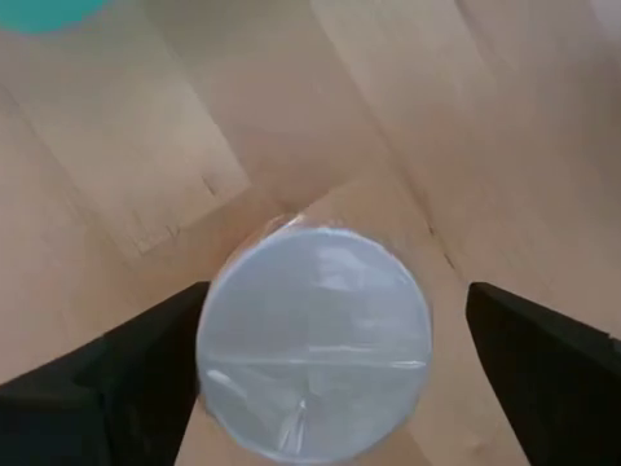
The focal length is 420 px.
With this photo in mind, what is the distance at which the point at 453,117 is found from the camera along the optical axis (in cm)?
14.9

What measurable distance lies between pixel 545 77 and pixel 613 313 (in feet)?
0.321

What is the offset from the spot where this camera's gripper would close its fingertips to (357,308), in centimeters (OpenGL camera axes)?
(-0.1, 0.5, 2.9)

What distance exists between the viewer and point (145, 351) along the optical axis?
0.224 ft

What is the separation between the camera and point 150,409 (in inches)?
2.77

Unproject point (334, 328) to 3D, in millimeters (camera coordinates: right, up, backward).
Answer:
(5, -18, -79)

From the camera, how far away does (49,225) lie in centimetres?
12.8

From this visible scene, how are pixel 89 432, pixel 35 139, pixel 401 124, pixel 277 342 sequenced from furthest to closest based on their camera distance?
1. pixel 401 124
2. pixel 35 139
3. pixel 277 342
4. pixel 89 432

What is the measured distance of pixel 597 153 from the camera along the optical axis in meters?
0.161

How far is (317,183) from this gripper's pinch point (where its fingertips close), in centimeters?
4.9

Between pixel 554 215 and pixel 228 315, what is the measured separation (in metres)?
0.137

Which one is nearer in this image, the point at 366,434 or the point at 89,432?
the point at 89,432

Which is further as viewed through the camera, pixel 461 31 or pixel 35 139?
pixel 461 31

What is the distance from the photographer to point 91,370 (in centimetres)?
6.1

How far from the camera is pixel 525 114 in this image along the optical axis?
0.154m

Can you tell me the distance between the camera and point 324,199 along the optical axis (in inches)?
5.63

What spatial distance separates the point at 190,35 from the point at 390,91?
0.068 m

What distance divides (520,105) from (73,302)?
0.554 ft

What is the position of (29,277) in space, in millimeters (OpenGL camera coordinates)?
(-87, -14, -128)

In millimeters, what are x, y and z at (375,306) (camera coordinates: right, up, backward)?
(13, -14, -80)

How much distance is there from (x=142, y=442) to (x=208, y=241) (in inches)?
3.01

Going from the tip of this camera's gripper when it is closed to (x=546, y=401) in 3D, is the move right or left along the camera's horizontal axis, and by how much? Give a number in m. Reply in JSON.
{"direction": "right", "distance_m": 0.034}

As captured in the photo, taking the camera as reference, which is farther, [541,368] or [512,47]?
[512,47]

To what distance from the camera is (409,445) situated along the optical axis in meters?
0.155

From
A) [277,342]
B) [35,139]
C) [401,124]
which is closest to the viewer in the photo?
[277,342]

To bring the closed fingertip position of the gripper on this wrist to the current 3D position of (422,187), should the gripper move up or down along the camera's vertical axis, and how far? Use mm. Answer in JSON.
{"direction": "up", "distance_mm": 35}

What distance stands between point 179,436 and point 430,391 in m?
0.102
